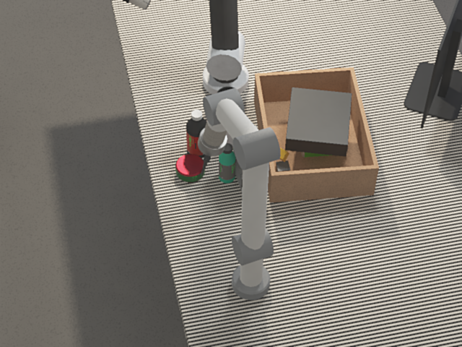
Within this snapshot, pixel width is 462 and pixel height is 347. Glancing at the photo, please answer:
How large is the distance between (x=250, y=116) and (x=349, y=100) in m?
0.33

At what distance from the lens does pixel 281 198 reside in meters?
2.87

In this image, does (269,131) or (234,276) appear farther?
(234,276)

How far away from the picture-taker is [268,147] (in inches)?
88.51

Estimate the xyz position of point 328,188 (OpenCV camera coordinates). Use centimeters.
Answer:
(27.3, 4.2, 285.4)

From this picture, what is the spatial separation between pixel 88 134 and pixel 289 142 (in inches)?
53.59

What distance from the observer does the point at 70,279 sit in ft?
11.75

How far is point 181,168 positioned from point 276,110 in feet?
1.27

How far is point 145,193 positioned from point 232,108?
143.2 cm

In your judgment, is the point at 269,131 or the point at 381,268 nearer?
the point at 269,131

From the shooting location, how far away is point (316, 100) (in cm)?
294.3

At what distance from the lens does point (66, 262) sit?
11.902 ft

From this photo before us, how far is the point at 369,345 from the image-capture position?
2.59 m

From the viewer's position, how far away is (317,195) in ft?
9.43

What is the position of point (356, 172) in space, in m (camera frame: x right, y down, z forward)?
(0.347, -0.003, 2.812)

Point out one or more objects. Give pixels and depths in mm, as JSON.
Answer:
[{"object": "bottle", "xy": [227, 165], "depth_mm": 2860}, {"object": "can", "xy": [189, 168], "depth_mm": 2912}]

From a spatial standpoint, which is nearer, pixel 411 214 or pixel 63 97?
pixel 411 214

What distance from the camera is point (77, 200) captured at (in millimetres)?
3807
